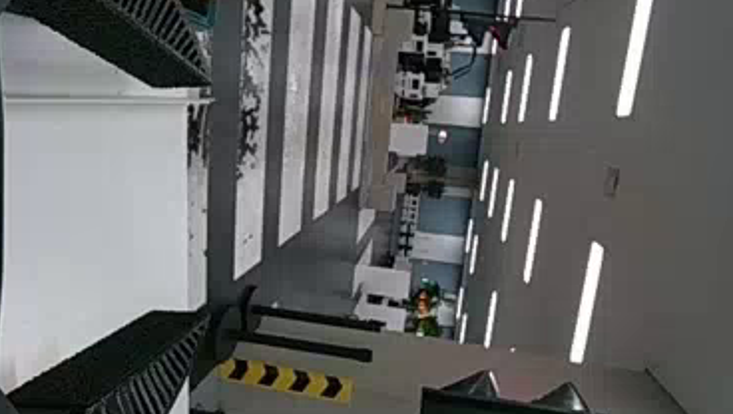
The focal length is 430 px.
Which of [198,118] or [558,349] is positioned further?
[558,349]

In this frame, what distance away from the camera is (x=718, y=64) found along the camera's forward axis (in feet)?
8.366

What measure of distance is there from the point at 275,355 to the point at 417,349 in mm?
954

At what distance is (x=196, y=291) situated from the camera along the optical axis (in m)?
2.194

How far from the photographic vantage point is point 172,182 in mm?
612

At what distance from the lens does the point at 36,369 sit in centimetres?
43.2

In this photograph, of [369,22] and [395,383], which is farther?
[369,22]

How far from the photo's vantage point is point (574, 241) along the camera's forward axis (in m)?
4.672

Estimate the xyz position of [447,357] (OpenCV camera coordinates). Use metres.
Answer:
(0.541, 1.010, 2.915)

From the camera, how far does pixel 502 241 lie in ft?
28.503

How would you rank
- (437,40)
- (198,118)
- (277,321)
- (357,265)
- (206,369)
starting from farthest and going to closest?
(437,40)
(357,265)
(277,321)
(206,369)
(198,118)

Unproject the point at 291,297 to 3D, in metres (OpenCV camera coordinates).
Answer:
(-0.662, 0.802, 3.841)

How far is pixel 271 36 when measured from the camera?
2720mm

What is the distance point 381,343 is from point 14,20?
9.507 feet

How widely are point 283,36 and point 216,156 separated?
115.7 centimetres

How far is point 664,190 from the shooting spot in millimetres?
2978

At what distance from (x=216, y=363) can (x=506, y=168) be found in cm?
801.6

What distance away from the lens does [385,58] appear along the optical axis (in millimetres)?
7068

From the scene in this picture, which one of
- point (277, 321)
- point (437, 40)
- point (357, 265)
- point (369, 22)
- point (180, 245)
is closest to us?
point (180, 245)

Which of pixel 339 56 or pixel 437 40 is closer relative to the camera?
pixel 339 56

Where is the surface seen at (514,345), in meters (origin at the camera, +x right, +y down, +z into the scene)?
(2.284, 2.133, 6.680)

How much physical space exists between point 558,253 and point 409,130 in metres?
4.512

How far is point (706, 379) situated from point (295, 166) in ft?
9.751
